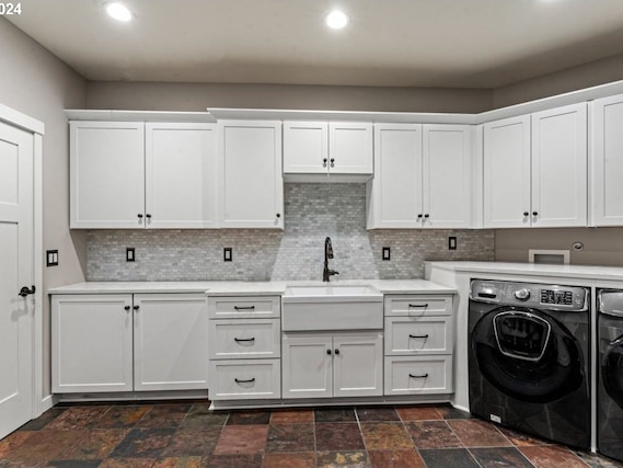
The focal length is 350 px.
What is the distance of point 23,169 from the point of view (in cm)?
237

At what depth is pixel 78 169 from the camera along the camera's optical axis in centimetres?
282

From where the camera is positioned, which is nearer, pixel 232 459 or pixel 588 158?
pixel 232 459

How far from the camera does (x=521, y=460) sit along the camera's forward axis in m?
1.91

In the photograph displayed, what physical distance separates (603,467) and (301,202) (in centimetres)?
261

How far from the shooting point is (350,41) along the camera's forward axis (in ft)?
7.95

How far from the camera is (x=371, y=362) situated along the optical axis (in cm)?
250

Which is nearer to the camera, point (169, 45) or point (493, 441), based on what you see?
point (493, 441)

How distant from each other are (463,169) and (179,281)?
261cm

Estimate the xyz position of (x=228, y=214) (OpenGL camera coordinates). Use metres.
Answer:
(-0.66, 0.16, -2.80)

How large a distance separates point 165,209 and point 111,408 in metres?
1.51

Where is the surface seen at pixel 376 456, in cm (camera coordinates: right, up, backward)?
(37, -126, -196)

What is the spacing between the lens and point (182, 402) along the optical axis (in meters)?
2.65

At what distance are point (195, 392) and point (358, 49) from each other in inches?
112

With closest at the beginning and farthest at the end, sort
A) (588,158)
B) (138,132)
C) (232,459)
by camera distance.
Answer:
(232,459)
(588,158)
(138,132)

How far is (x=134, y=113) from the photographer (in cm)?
279

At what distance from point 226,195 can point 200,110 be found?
35.0 inches

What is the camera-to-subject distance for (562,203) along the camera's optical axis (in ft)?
8.08

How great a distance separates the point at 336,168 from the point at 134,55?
174 cm

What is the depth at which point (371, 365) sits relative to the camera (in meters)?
2.50

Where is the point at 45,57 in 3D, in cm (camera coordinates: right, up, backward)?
(-193, 128, -259)

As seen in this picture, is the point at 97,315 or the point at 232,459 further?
the point at 97,315

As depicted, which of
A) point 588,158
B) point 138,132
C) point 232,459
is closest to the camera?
point 232,459
